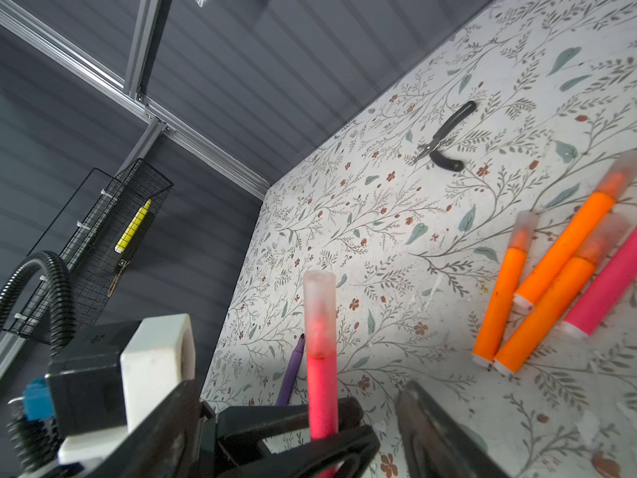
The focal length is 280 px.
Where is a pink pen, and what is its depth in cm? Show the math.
Pixel: (319, 280)
Endpoints: (319, 271), (322, 438)
Apparent size = √((322 − 319)² + (438 − 271)²) = 167 px
Actual size ≈ 8.0 cm
Depth = focal length × actual size ÷ apparent size = 280 × 8.0 ÷ 167 = 13.4 cm
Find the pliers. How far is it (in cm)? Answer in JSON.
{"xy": [450, 164], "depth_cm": 34.2}
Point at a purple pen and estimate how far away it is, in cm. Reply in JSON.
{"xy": [286, 386], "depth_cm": 40.4}
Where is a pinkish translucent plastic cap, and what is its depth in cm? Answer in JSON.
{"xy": [625, 169], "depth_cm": 20.7}
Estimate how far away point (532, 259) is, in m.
0.238
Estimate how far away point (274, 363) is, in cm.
46.9
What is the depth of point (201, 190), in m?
0.848
